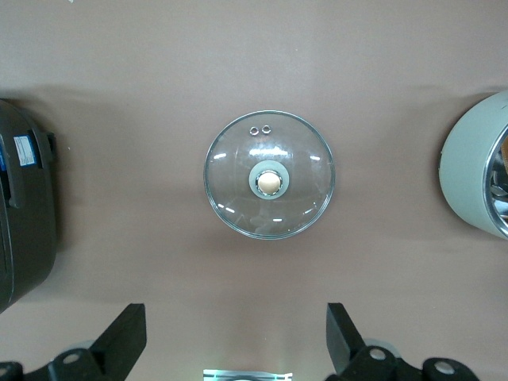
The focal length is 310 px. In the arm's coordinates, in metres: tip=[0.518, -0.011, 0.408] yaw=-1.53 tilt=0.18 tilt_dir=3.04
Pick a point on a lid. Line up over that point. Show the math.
Lid: at (271, 170)
Where the gripper would land: (255, 172)
Offset right in the picture ≈ 0.025 m
Offset up in the picture ≈ 0.005 m
Picture right, in the arm's axes = (cos(yaw), sin(yaw)) = (cos(-1.53), sin(-1.53)) = (0.041, -0.999)
Picture up, in the arm's axes = (-sin(yaw), cos(yaw)) = (0.999, 0.041)
Move = offset right × picture right + offset up × picture up = 0.025 × (0.041, -0.999) + 0.005 × (0.999, 0.041) = (0.006, -0.025) m
Goal = tip + move = (0.518, -0.011) + (0.006, -0.025) = (0.524, -0.036) m
Length of the move = √(0.006² + (-0.025)²) = 0.026 m
Lined up already (within 0.02 m)? 0.026 ≥ 0.02, so no
